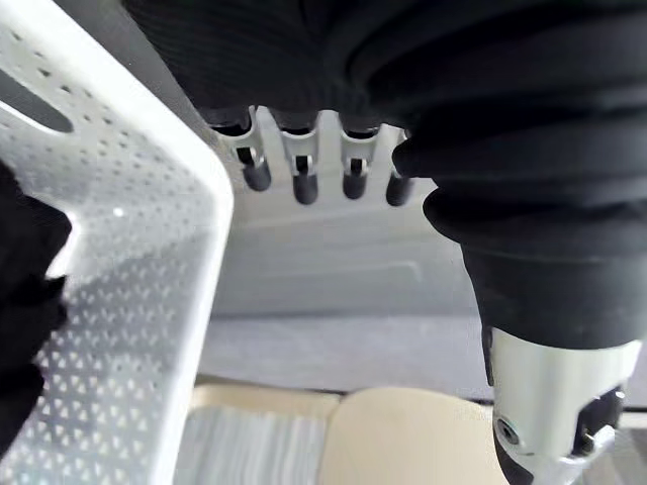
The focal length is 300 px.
Input: What depth would a depth sensor at the camera report for point (624, 371) in cm? Reply in plain English.
Output: The distance from the camera to point (624, 371) is 5.9 cm.
Input: Which is nearer to us in this shot, point (471, 70) or point (43, 51)? Reply in plain English.
Output: Comparing how far point (471, 70) and point (43, 51) are from the camera, the nearer is point (471, 70).
Input: quick check: point (239, 345) or point (503, 357) closer to cam? Reply in plain English.
Output: In the comparison between point (239, 345) and point (503, 357), the closer to the camera is point (503, 357).
